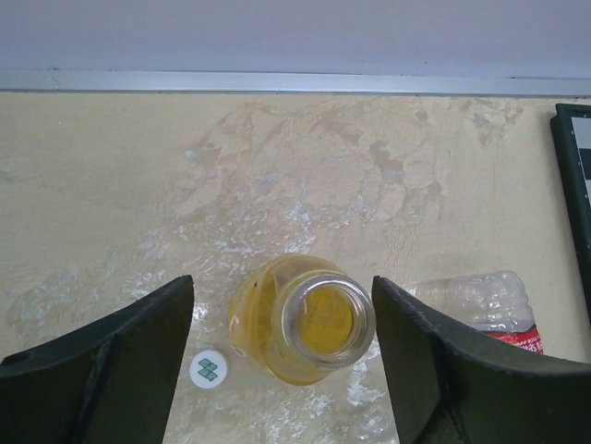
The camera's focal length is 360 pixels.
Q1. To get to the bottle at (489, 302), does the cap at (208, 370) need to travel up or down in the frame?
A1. up

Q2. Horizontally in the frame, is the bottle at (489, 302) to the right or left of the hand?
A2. right

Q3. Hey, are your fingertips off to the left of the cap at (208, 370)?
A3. no

